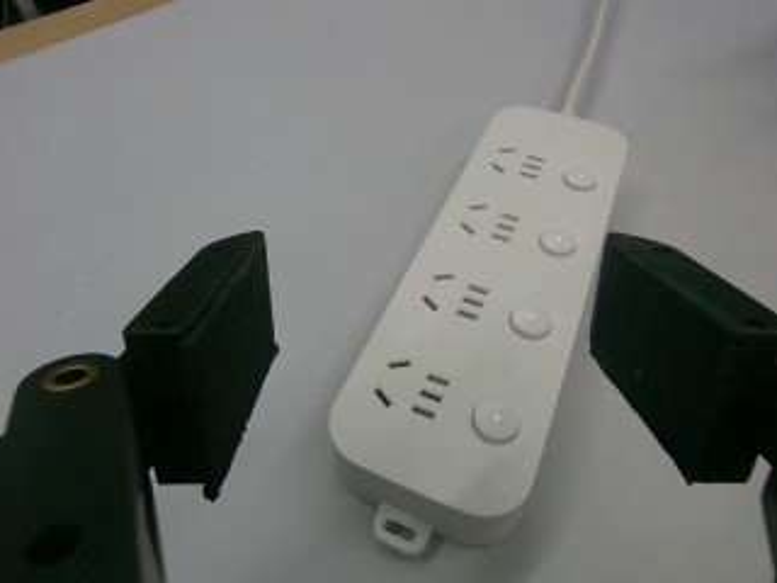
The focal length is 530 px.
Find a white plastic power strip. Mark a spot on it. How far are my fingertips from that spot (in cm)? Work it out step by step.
Where the fingertips would meet: at (442, 301), depth ≈ 11.2 cm
White plastic power strip: at (443, 406), depth ≈ 17.4 cm
Ahead = object depth - fingertip depth = 17.4 - 11.2 = 6.2 cm
Right of the fingertips ≈ 0.6 cm
Down from the fingertips ≈ 3.6 cm
Total distance = √(ahead² + right² + down²) = √(6.2² + 0.6² + 3.6²) = 7.2 cm
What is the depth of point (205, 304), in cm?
8.1
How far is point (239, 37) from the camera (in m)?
0.395
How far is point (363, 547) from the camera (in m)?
0.177
